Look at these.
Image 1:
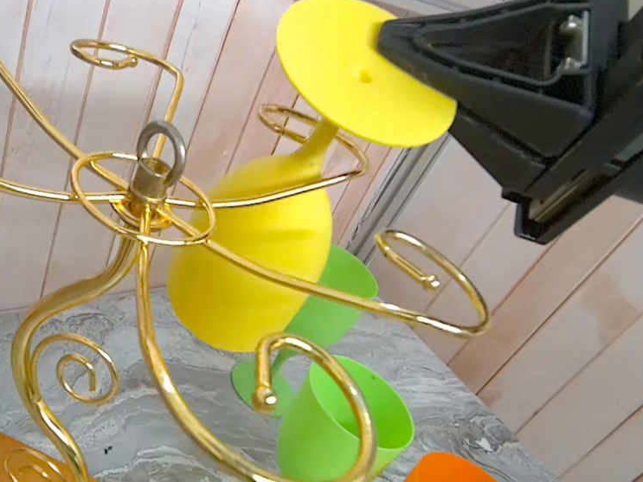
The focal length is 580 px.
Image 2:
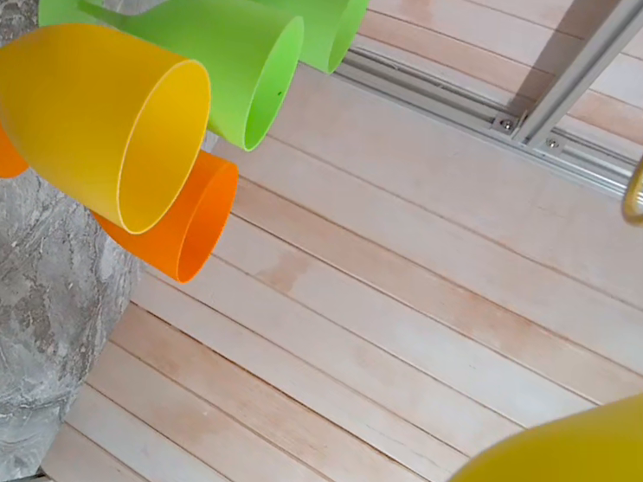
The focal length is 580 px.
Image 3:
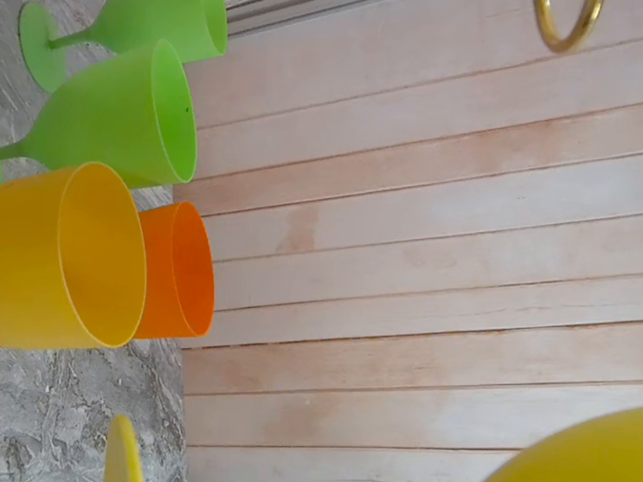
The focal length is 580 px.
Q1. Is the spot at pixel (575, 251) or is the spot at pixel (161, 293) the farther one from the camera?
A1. The spot at pixel (575, 251).

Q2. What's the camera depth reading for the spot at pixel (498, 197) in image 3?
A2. Around 82.6 centimetres.

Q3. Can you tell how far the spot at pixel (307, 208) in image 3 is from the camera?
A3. Around 84.4 centimetres.

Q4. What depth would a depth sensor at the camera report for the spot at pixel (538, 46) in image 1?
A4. Around 25.4 centimetres.

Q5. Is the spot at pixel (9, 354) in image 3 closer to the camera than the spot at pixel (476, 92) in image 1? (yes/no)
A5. No.

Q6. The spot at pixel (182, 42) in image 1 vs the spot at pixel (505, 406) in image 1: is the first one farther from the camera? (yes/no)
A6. No.

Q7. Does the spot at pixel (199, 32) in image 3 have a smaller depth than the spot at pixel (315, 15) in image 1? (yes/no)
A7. No.

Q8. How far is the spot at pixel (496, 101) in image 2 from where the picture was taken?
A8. Around 88.2 centimetres.

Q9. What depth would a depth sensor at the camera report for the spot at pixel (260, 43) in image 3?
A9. Around 86.5 centimetres.

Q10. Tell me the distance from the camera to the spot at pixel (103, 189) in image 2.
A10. Around 23.6 centimetres.

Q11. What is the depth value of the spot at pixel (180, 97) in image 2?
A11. Around 28.9 centimetres.

